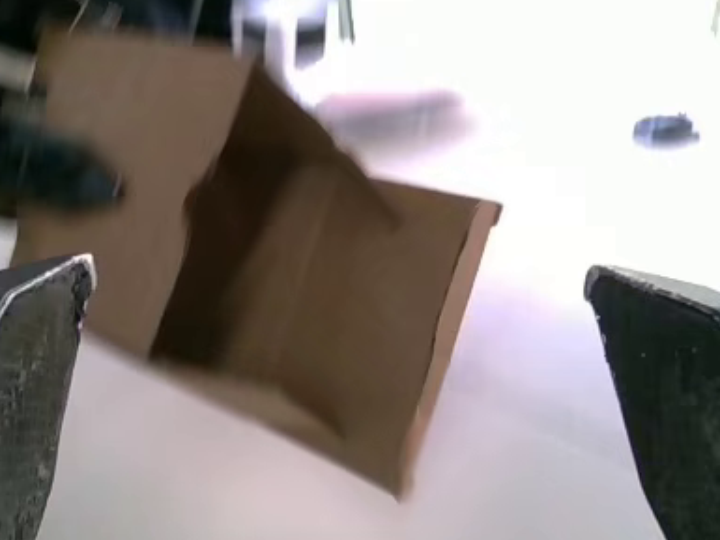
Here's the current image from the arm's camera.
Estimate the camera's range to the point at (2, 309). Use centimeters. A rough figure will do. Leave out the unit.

7

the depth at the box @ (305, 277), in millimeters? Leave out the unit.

245

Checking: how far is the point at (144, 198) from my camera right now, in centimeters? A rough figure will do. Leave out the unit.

22

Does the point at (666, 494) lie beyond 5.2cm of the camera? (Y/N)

Y

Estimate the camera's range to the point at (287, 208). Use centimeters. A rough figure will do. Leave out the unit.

27

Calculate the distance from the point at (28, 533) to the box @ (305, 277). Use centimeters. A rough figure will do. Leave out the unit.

17

